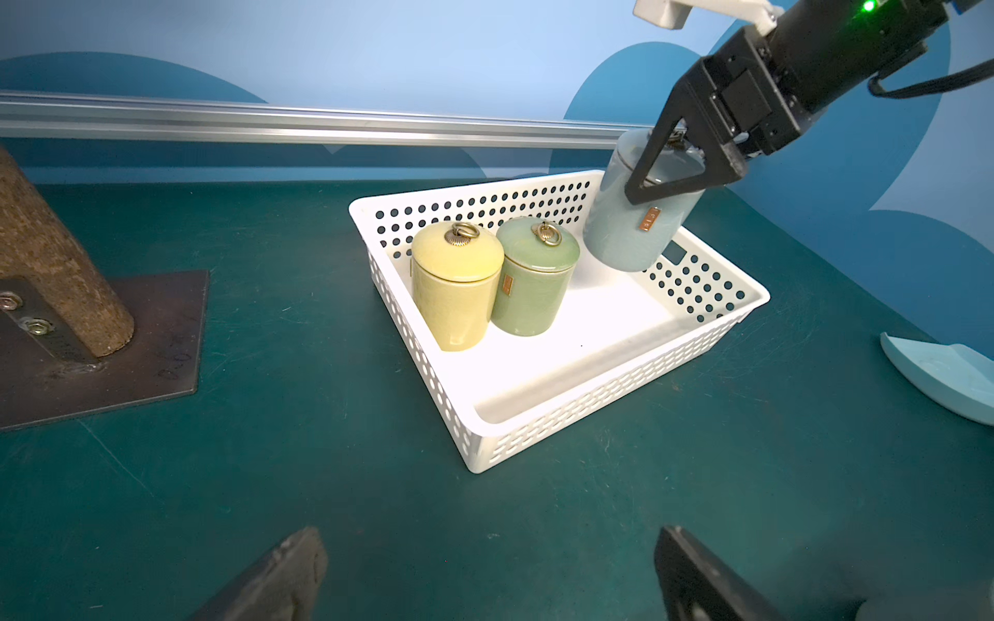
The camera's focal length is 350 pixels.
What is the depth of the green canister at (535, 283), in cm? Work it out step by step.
Actual size: about 10.6 cm
Endpoints: (532, 336), (540, 218)
Size in the image = sqrt((540 - 532)^2 + (336 - 218)^2) = 118 px
Distance = focal length * actual size / size in the image = 350 * 10.6 / 118 = 31.4 cm
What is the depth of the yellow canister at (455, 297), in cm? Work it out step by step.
Actual size: about 10.8 cm
Endpoints: (453, 351), (458, 222)
Size in the image = sqrt((458 - 453)^2 + (351 - 222)^2) = 129 px
Distance = focal length * actual size / size in the image = 350 * 10.8 / 129 = 29.3 cm
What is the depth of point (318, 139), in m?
0.415
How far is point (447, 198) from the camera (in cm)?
36.3
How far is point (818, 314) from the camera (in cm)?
46.7
